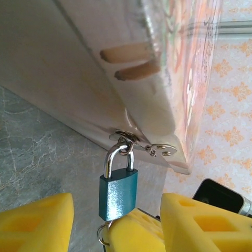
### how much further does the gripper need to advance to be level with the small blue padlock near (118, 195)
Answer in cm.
I'd say 1.8 cm.

